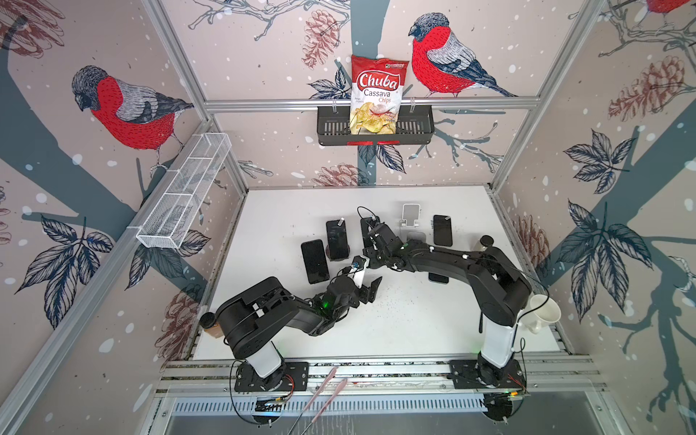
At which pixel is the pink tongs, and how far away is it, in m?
(323, 410), 0.682 m
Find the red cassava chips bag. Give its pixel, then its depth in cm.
(377, 85), 84.5 cm
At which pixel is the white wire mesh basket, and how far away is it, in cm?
(169, 220), 71.9 cm
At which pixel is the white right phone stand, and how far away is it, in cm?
(410, 215), 102.1 cm
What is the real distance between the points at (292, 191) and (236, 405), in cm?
81.6
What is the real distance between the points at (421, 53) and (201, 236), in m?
0.990
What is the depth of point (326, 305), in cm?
70.3
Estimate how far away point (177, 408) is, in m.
0.705
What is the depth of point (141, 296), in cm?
68.6
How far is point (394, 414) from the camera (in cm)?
70.1
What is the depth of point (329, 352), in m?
0.806
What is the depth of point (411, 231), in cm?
105.5
